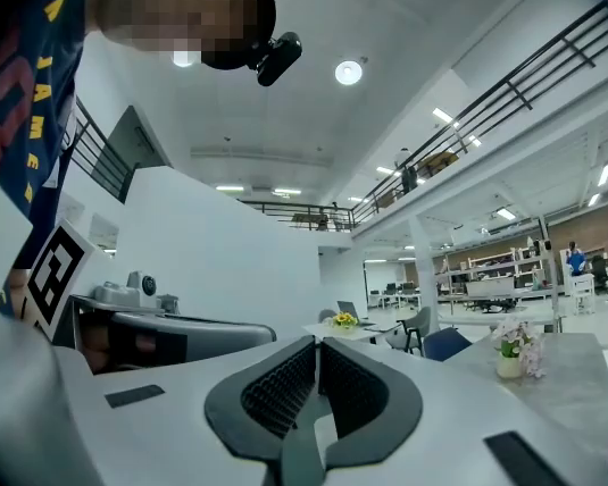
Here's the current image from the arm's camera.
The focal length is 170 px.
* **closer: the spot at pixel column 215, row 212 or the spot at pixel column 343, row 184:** the spot at pixel column 215, row 212
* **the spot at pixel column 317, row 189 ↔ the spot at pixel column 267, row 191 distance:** 6.9 feet
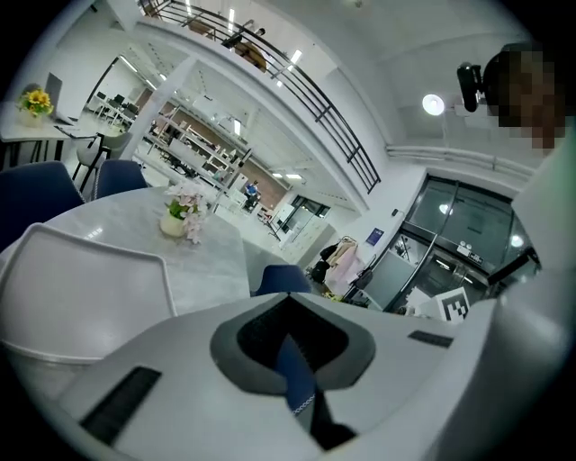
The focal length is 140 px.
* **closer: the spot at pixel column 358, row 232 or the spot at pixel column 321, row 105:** the spot at pixel column 321, row 105
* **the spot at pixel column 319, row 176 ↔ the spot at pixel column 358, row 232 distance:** 6.7 feet
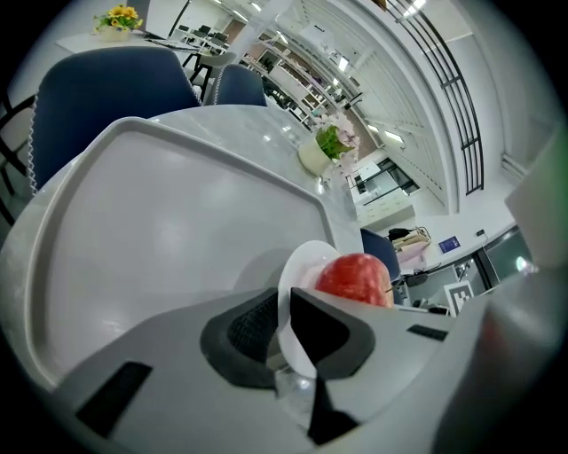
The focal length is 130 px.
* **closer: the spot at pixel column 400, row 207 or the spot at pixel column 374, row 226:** the spot at pixel column 400, row 207
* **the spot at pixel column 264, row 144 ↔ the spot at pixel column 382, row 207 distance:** 14.5 feet
